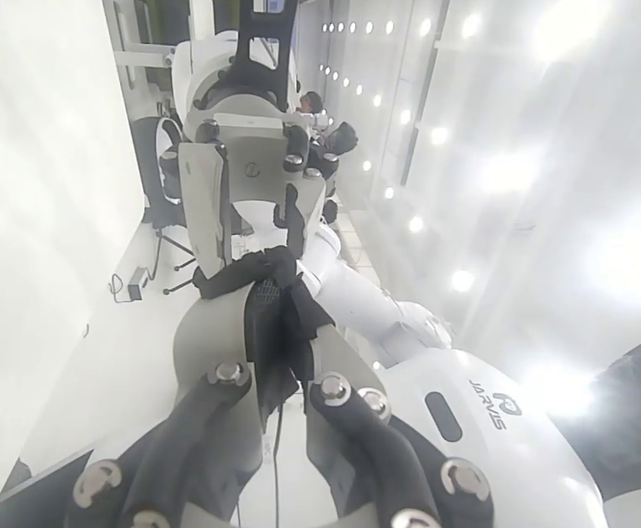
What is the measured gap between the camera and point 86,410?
5.654 feet

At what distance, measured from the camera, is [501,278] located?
493.2cm

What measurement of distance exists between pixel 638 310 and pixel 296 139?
15.409ft

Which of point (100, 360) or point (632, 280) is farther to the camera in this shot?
point (632, 280)

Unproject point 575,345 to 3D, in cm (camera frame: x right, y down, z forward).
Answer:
(276.2, 92.9, 420.5)

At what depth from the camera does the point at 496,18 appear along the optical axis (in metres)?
4.88

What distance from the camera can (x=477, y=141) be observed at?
5.12 m

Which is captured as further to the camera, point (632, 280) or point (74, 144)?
point (632, 280)

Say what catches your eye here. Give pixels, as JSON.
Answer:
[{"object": "thin black zip tie", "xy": [277, 453]}]

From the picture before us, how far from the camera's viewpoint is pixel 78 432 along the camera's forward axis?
1.65 m

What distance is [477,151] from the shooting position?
512.3cm

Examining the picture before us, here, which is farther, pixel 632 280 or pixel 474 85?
pixel 474 85

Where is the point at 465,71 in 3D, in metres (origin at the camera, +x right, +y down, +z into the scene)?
(1.872, -2.517, 5.290)

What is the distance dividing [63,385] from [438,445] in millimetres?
1801

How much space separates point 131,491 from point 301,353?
0.177 ft

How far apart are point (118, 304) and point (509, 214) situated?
4.47 meters

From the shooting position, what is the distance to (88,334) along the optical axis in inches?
71.35

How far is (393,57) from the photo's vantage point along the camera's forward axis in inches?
249.18
